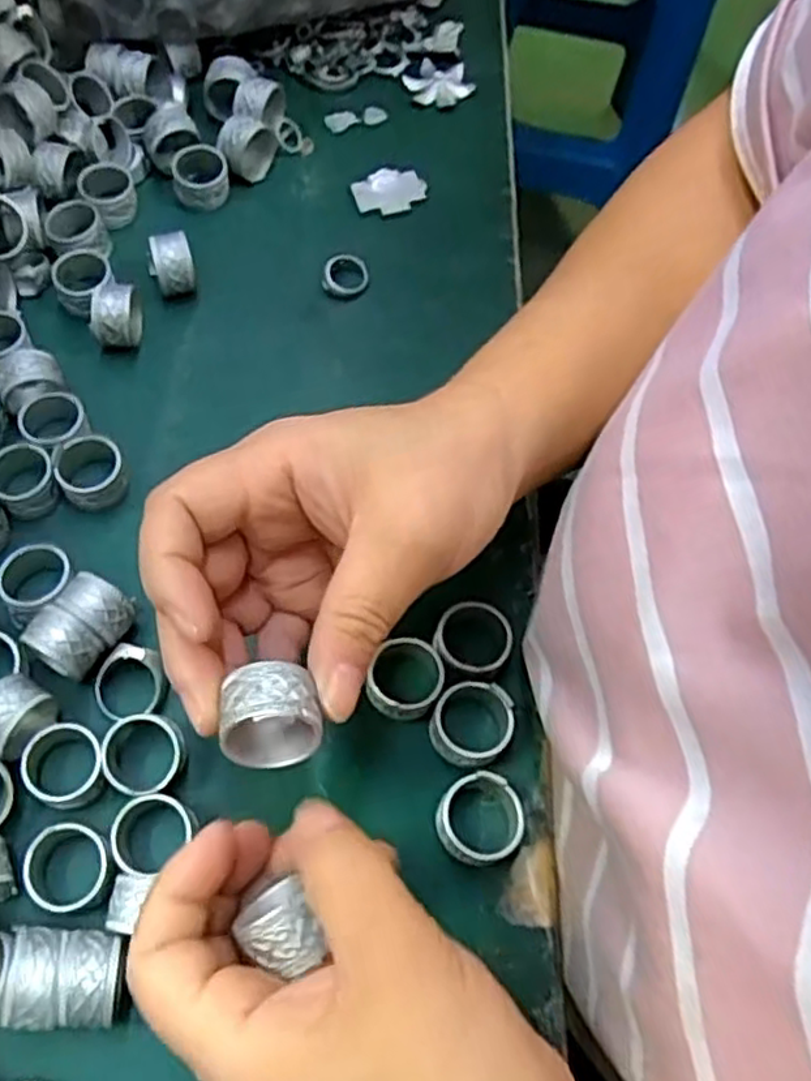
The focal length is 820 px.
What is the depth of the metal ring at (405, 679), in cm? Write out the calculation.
Endpoints: (405, 636), (405, 721)
Actual size ≈ 3.1 cm
Apparent size = 721 - 636 = 85 px
Depth = focal length * actual size / apparent size = 820 * 3.1 / 85 = 29.9 cm
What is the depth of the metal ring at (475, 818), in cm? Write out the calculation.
Endpoints: (480, 770), (480, 868)
Actual size ≈ 3.3 cm
Apparent size = 868 - 770 = 98 px
Depth = focal length * actual size / apparent size = 820 * 3.3 / 98 = 27.6 cm
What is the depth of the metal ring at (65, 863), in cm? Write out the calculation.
Endpoints: (67, 821), (66, 917)
Actual size ≈ 3.2 cm
Apparent size = sqrt((67 - 66)^2 + (917 - 821)^2) = 96 px
Depth = focal length * actual size / apparent size = 820 * 3.2 / 96 = 27.3 cm
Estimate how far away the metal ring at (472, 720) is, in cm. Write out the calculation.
Endpoints: (472, 681), (472, 769)
Actual size ≈ 3.2 cm
Apparent size = 769 - 681 = 88 px
Depth = focal length * actual size / apparent size = 820 * 3.2 / 88 = 29.8 cm
